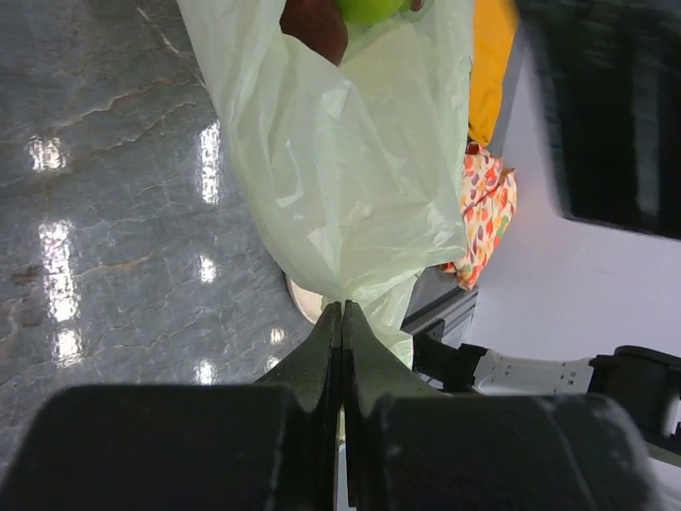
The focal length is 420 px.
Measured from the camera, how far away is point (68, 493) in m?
0.028

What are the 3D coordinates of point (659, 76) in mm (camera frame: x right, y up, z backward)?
(67, 39, -89)

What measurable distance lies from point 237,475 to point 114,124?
0.262 metres

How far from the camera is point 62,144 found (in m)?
0.221

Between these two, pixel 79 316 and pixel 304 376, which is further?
pixel 79 316

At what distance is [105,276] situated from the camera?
0.259 metres

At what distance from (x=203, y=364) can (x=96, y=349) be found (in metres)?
0.095

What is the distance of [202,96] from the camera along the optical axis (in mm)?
280

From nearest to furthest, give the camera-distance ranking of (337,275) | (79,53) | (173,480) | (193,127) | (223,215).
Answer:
(173,480), (337,275), (79,53), (193,127), (223,215)

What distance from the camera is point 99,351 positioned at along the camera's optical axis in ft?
0.883

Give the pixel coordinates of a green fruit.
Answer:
(372,9)

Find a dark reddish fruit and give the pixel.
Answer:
(314, 27)

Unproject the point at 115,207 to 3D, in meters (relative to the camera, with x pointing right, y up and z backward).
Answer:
(-0.141, 0.030, -0.252)

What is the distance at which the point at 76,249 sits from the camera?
24.1 cm

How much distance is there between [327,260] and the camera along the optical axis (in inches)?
6.07

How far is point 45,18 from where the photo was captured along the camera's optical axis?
201 millimetres

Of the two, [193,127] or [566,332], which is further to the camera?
[566,332]

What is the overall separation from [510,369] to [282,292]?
364mm

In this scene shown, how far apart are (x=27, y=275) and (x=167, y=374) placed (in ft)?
0.422
